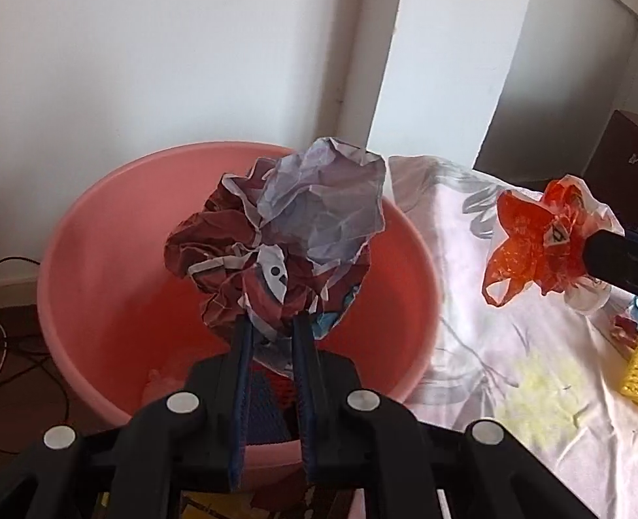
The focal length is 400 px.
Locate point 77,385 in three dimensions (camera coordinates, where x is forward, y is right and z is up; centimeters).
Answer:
(13.9, -9.8, -5.5)

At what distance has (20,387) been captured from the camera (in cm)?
56.4

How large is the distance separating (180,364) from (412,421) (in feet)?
1.053

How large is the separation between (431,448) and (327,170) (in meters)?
0.086

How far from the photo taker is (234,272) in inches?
5.04

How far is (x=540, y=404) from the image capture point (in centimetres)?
21.7

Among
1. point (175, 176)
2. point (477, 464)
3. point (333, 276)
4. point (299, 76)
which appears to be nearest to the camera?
point (477, 464)

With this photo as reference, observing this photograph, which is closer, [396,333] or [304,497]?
[396,333]

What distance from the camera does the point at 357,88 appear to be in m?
0.603

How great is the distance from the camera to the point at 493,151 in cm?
112.6

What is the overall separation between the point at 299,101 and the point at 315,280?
1.871ft

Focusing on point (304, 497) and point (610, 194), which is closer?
point (304, 497)

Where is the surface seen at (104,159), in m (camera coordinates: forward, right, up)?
(0.562, -0.341, 0.156)

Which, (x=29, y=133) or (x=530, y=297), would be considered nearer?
(x=530, y=297)

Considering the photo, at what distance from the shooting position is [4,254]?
1.941 ft

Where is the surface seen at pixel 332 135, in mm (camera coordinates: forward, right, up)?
(712, 27, 226)

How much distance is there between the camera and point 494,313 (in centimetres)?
26.5

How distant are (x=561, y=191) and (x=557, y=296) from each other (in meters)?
0.184

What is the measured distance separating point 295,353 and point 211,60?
54.6cm

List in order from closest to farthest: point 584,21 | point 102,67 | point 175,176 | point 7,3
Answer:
point 175,176 < point 7,3 < point 102,67 < point 584,21

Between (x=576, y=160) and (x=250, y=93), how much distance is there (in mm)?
1425

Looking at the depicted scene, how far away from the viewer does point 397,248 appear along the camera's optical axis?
25.6 centimetres

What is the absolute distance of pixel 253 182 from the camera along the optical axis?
0.455 feet
